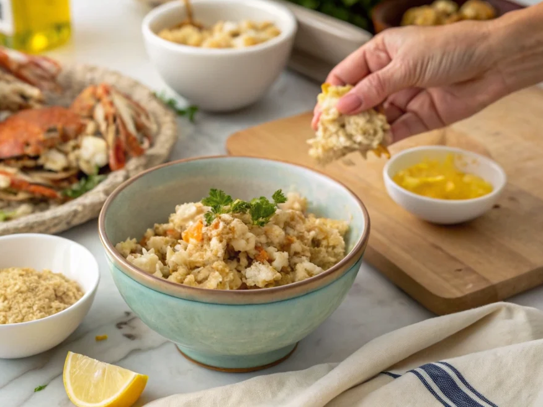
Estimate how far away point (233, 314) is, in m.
0.510
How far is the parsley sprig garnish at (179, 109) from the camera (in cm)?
80.5
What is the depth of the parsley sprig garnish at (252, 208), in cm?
53.3
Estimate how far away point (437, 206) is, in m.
0.642
